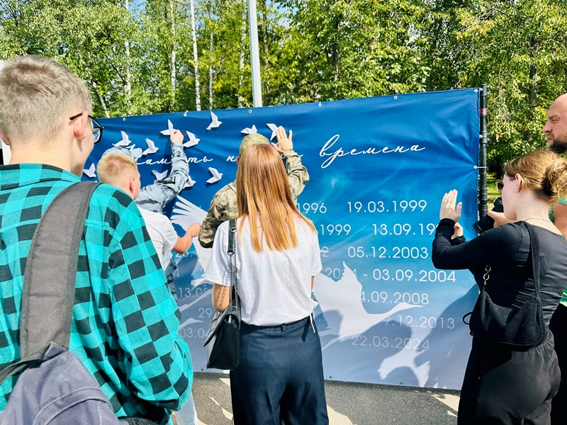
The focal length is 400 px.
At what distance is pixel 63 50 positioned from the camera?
49.5ft

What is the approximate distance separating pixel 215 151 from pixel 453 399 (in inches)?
108

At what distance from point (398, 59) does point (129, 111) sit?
10.6 meters

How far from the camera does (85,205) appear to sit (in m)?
0.87

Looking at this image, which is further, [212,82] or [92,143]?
[212,82]

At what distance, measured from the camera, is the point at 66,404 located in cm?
72

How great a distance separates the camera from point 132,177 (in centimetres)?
244

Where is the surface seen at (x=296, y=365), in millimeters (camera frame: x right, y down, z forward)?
(61, 710, 1852)

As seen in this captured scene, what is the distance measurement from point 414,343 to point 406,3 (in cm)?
1524

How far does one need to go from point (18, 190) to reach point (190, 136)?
2665mm

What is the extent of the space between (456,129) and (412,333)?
1583 mm

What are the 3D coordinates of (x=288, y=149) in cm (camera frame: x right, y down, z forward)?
(4, -48, 302)

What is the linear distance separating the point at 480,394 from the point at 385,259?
1444mm

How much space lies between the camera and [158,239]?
2.39 meters

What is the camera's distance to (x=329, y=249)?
3.26 m

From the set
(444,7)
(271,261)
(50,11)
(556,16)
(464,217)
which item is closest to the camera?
(271,261)

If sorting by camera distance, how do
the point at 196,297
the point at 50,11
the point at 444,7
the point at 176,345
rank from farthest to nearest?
the point at 444,7 → the point at 50,11 → the point at 196,297 → the point at 176,345

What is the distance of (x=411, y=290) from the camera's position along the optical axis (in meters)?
3.10

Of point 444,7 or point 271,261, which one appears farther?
point 444,7

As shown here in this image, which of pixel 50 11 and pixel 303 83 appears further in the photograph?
pixel 303 83

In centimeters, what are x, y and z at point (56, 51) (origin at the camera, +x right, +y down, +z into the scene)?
(-805, -571, 1417)

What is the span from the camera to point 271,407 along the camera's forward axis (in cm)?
186

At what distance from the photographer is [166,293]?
100 cm
